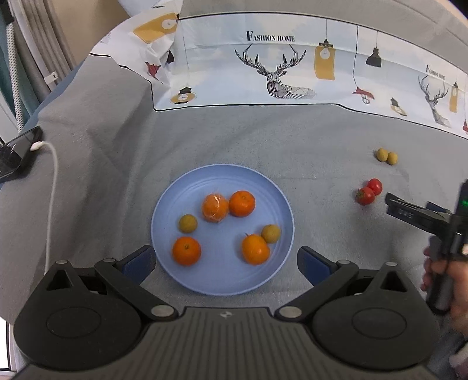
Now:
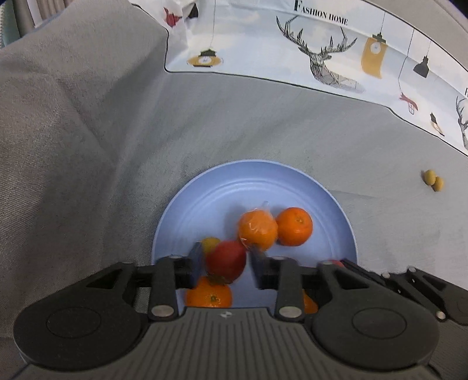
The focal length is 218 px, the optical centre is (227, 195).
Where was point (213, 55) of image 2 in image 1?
[189, 91]
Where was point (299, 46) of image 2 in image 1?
[257, 69]
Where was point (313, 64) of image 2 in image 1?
[269, 83]
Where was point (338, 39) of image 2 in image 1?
[290, 55]
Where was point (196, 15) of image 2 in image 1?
[172, 60]
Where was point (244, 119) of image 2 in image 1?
[211, 138]
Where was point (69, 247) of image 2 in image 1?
[100, 229]
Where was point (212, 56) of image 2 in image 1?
[188, 93]
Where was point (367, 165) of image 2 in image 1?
[312, 154]
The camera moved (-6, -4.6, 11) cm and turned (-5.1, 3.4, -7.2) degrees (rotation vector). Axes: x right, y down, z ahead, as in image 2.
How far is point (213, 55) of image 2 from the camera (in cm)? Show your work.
Match in image 1: (189, 91)
Lens distortion: too large to triangulate
Depth ≈ 35.5 cm
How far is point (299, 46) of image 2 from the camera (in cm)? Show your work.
Match in image 1: (257, 69)
Lens distortion: too large to triangulate
Depth ≈ 37.7 cm
